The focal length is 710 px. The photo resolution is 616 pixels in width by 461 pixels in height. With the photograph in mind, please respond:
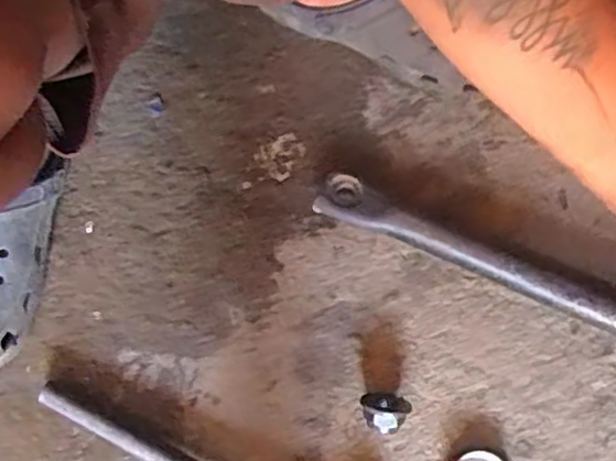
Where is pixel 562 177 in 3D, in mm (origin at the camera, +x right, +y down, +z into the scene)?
(232, -48, 656)

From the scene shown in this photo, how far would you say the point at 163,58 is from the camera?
0.69 meters

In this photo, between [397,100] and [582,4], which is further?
[397,100]

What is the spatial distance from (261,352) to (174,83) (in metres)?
0.28

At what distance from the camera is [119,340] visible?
23.37 inches

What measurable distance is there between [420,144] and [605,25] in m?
0.36

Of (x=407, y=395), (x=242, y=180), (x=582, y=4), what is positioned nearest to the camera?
(x=582, y=4)

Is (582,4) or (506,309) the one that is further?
(506,309)

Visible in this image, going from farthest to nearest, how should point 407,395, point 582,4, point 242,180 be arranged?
point 242,180 > point 407,395 > point 582,4

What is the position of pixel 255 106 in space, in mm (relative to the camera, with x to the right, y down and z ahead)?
(-51, -118, 679)

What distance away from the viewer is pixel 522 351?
59.2 centimetres

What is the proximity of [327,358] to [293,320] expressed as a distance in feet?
0.14

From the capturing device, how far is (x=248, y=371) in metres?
0.59

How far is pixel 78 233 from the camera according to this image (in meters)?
0.63

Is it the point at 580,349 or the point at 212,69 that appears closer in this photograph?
the point at 580,349

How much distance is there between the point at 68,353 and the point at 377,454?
0.27 m

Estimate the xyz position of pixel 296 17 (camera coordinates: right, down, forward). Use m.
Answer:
(-0.011, -0.200, 0.673)

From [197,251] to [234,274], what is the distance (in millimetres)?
40

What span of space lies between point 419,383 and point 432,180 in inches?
7.20

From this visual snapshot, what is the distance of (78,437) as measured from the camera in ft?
1.85

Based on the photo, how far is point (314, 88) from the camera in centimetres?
68.5

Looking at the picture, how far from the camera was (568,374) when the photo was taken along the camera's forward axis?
0.59 m

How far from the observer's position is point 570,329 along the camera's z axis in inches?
23.54
